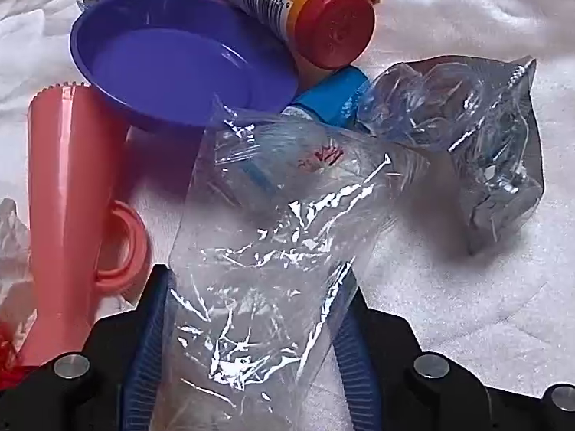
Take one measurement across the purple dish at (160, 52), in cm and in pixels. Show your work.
Physical size ≈ 7.1 cm
Opposite edges: (74, 59), (292, 59)
Apparent size = 292 − 74 = 218 px
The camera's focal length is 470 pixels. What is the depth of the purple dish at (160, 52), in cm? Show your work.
Distance from the camera = focal length × physical size / apparent size = 470 × 7.1 / 218 = 15.3 cm
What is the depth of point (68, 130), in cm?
13.9
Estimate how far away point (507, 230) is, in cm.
12.4
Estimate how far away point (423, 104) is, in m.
0.111
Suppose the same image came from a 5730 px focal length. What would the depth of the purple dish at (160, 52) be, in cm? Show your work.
Distance from the camera = focal length × physical size / apparent size = 5730 × 7.1 / 218 = 186.6 cm
